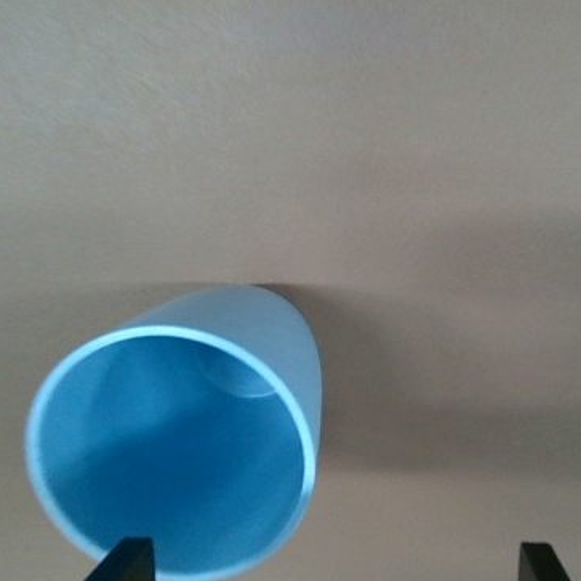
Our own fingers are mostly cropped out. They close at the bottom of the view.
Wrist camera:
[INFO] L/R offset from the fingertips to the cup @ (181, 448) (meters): 0.06 to the left
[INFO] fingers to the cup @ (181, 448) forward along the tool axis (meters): 0.07
